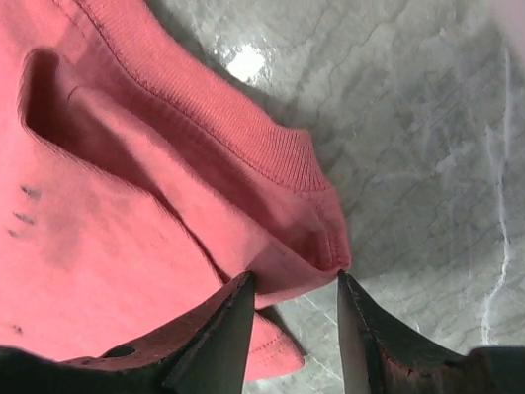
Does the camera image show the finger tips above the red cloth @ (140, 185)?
no
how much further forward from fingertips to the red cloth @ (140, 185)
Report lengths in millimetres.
15
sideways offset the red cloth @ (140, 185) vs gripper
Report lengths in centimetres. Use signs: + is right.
-5.1
